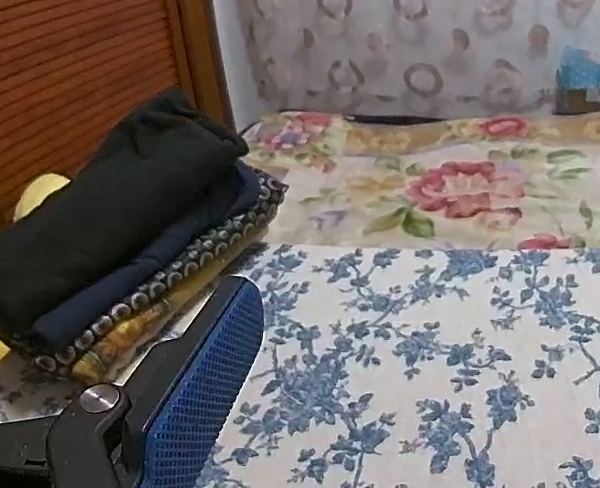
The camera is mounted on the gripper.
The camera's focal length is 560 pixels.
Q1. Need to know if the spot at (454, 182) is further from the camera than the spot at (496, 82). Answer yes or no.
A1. no

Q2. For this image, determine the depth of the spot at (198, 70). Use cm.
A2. 151 cm

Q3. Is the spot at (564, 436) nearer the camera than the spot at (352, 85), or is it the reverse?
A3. the spot at (564, 436)

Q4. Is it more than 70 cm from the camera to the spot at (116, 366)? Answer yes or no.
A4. no

